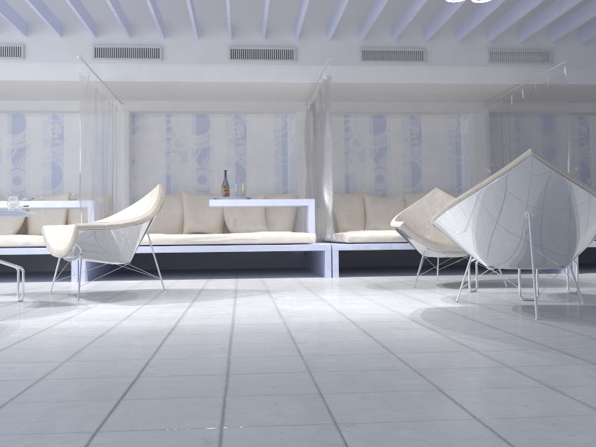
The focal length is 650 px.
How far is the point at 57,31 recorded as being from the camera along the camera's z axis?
6447 millimetres

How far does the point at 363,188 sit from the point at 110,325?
556 centimetres

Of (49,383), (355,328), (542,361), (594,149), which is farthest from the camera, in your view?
(594,149)

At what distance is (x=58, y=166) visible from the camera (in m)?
7.75

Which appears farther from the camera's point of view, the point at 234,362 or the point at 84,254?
the point at 84,254

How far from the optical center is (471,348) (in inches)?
85.1

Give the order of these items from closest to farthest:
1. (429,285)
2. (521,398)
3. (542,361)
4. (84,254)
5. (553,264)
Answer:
1. (521,398)
2. (542,361)
3. (553,264)
4. (84,254)
5. (429,285)

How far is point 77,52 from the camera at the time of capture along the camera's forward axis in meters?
6.62

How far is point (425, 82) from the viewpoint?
6931 millimetres

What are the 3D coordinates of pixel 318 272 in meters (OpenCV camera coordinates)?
(0.20, 0.47, 6.28)

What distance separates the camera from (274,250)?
18.8 feet

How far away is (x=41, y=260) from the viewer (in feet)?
24.7

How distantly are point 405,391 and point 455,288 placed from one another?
122 inches

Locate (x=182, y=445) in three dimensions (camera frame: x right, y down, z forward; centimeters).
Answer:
(-21, 40, 119)

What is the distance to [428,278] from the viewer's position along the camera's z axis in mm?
5569

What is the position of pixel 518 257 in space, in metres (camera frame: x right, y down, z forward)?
(1.06, 0.16, 3.15)

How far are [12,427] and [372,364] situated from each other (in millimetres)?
994

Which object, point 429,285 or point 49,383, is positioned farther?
point 429,285

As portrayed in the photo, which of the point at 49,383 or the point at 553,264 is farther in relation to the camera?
the point at 553,264

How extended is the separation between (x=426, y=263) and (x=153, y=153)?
3.59 meters

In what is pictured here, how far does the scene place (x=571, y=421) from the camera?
133 cm

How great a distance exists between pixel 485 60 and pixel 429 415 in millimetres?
6273

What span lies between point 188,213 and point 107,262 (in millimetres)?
3266
